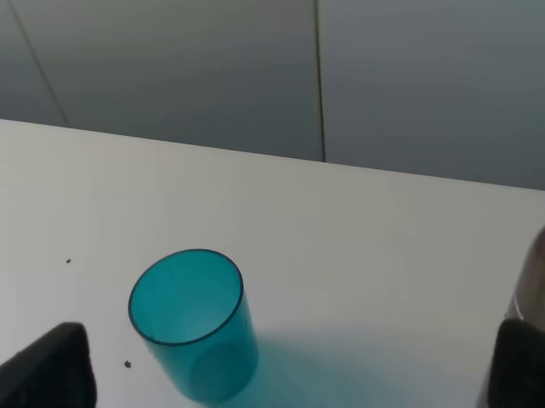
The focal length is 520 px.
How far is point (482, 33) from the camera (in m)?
0.503
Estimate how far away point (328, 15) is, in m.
0.540
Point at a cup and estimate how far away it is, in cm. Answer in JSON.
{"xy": [188, 306], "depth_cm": 38.1}
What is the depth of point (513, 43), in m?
0.500
